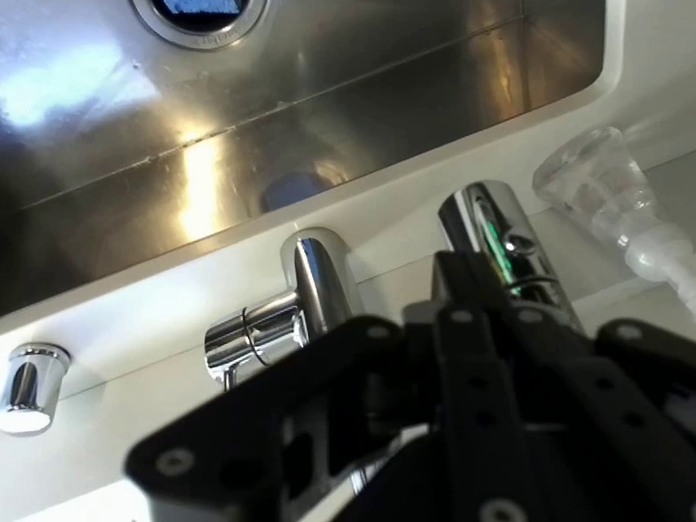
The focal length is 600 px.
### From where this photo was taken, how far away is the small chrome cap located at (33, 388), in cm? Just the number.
46.9

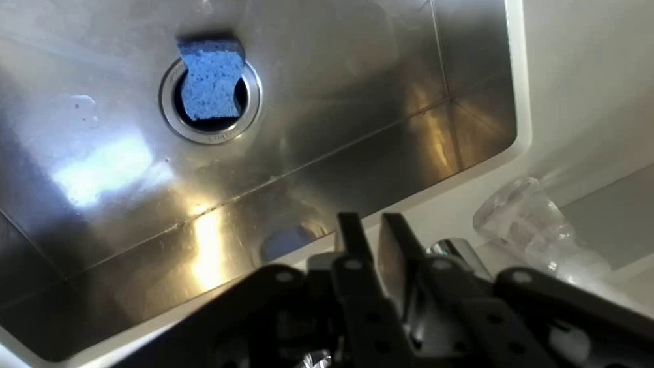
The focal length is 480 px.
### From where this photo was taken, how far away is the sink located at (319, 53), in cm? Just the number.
56.5

